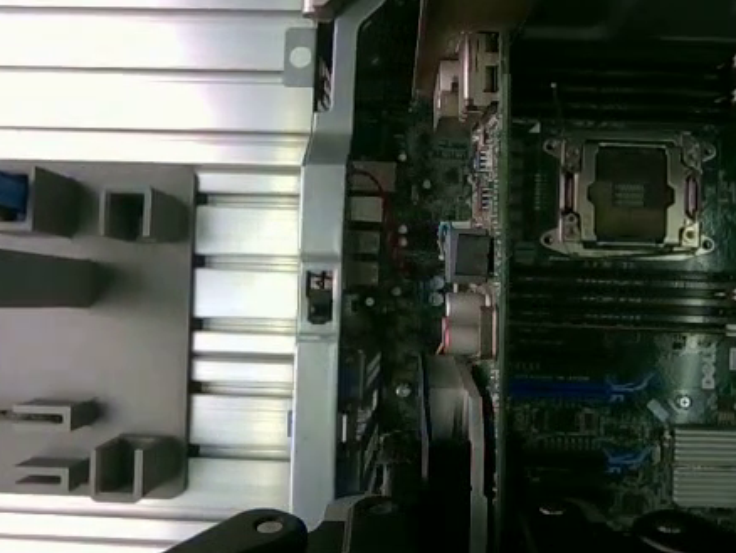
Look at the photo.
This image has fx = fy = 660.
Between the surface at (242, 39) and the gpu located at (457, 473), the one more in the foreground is the gpu located at (457, 473).
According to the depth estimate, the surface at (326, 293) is 248 millimetres from the camera.
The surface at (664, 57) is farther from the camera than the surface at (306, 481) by 132 millimetres.
